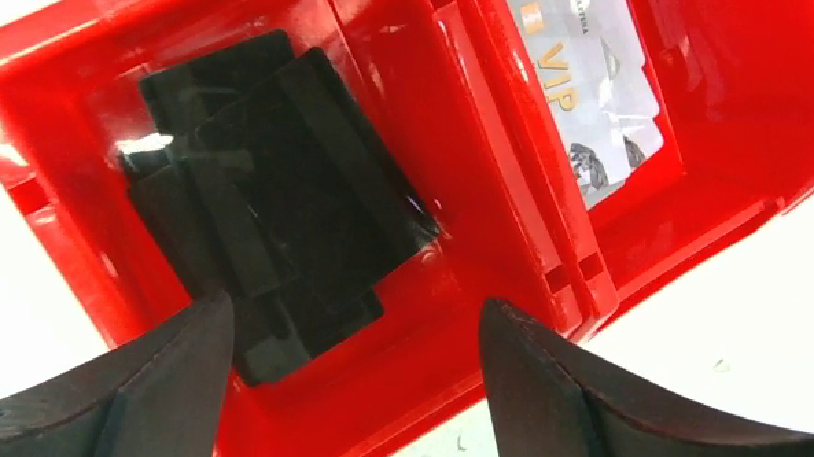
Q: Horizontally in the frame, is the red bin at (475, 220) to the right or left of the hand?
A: right
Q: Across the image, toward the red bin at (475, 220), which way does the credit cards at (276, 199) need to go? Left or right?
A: right
